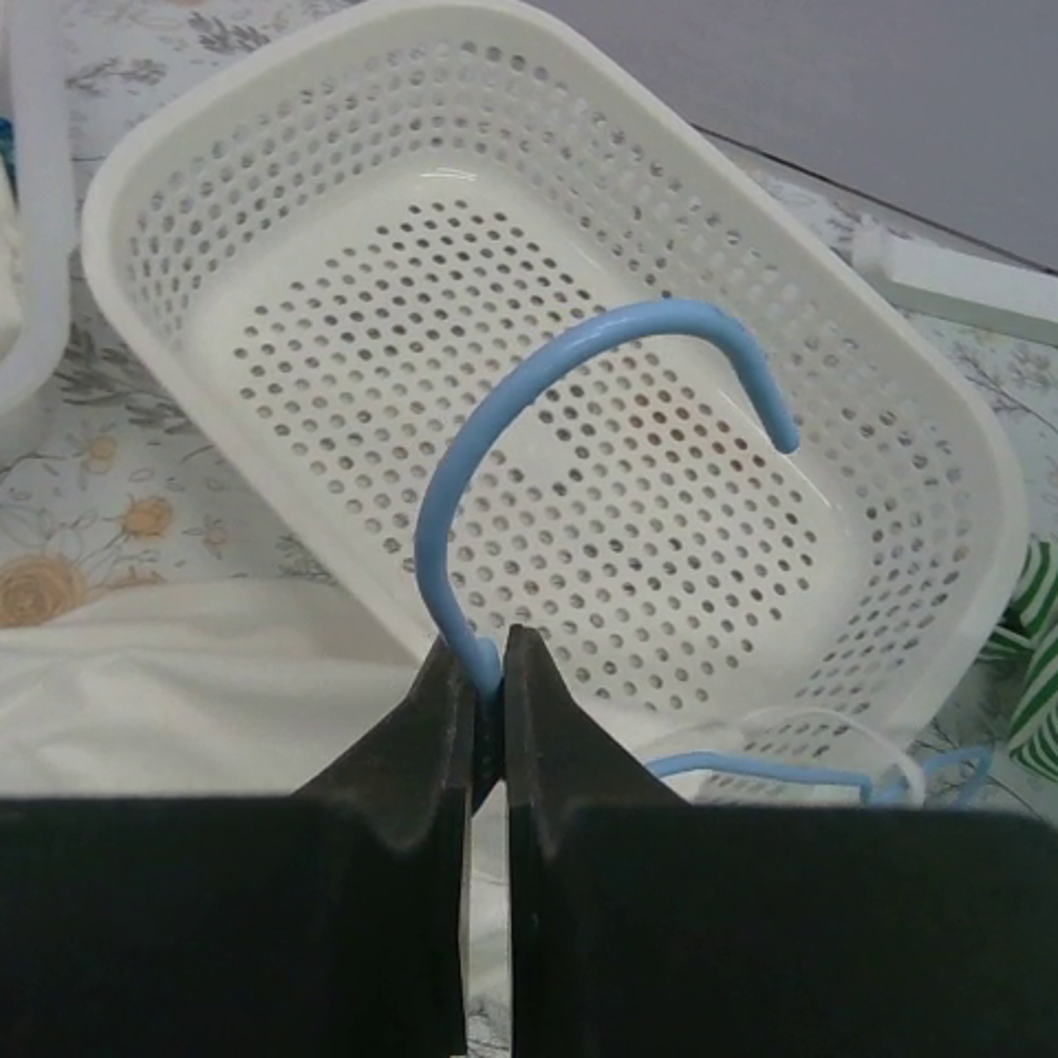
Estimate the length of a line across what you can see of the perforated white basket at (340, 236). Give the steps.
Actual size: about 35.6 cm
Edges: (237, 67), (908, 737)
Size in the image = sqrt((908 - 237)^2 + (737 - 67)^2) = 948 px
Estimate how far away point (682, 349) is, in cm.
42.7
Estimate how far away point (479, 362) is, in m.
0.408
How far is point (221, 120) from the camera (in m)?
0.343
